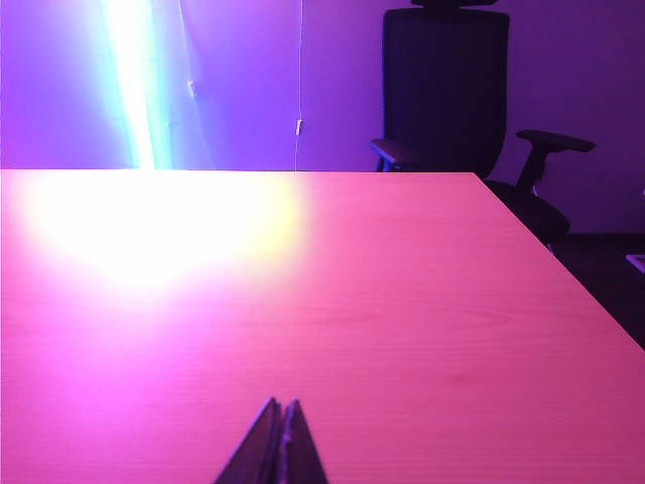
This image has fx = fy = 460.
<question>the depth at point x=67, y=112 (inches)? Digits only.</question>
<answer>72.6</answer>
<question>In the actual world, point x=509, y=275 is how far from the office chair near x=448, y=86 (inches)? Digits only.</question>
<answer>49.1</answer>
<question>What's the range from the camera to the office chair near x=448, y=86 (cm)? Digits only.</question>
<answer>154.8</answer>
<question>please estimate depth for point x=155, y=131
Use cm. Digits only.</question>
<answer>190.6</answer>
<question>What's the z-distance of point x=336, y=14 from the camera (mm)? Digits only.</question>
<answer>1756</answer>
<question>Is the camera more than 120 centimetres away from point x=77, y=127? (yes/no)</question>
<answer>Yes.</answer>
